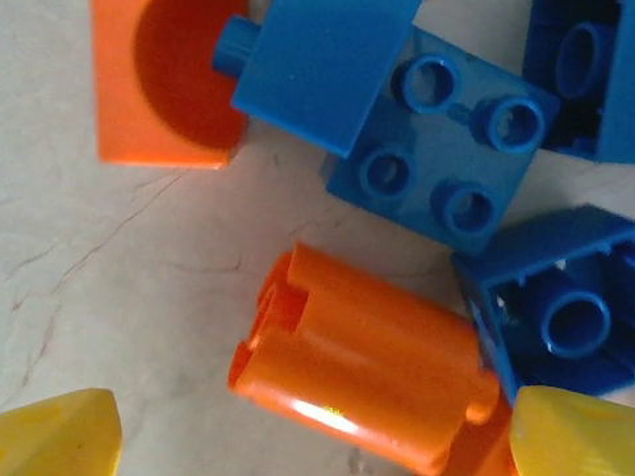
* **sensor-to-orange brick at <358, 357> distance:** 0.09 meters
* **point <431, 21> depth from viewpoint:** 0.10 meters
* **range to point <174, 318>:** 0.12 meters
* **depth at point <275, 370>:** 0.09 meters
